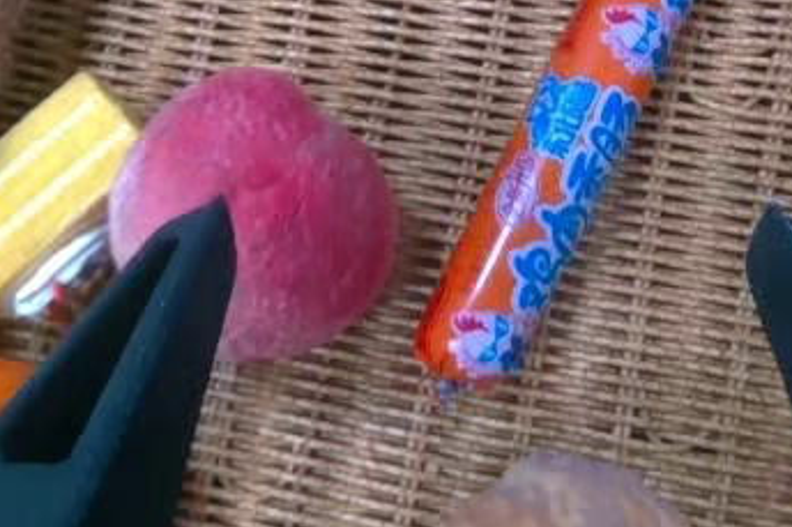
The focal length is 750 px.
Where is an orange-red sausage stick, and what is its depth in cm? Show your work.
Position in the image: (565, 148)
Endpoints: (532, 99), (625, 144)
Apparent size = sqrt((625 - 532)**2 + (144 - 99)**2) = 103 px
Physical size ~ 2.8 cm
Depth = focal length * physical size / apparent size = 750 * 2.8 / 103 = 20.4 cm
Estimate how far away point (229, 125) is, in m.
0.158
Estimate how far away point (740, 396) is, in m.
0.216
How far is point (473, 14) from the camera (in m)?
0.233
